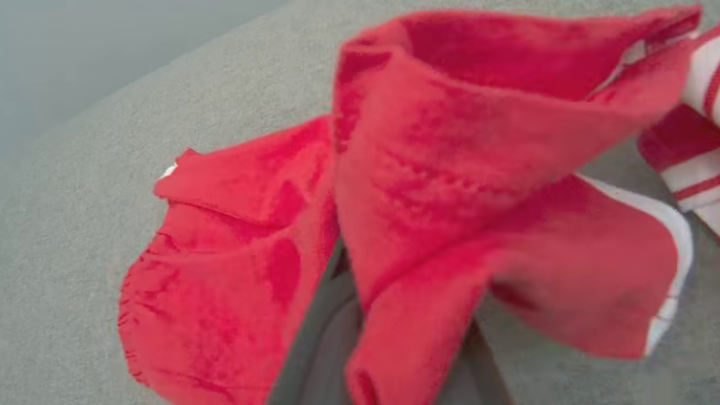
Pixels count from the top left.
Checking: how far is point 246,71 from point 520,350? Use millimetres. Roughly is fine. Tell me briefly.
Approximately 262 mm.

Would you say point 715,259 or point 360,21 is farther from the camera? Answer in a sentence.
Point 360,21 is farther.

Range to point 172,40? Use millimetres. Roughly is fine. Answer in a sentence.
It's roughly 728 mm from the lens.

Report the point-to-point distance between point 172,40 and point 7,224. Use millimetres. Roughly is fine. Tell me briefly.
Just about 414 mm.

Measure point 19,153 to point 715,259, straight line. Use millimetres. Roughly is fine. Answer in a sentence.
That's roughly 569 mm.

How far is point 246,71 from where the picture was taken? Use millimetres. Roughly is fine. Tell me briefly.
Close to 343 mm.

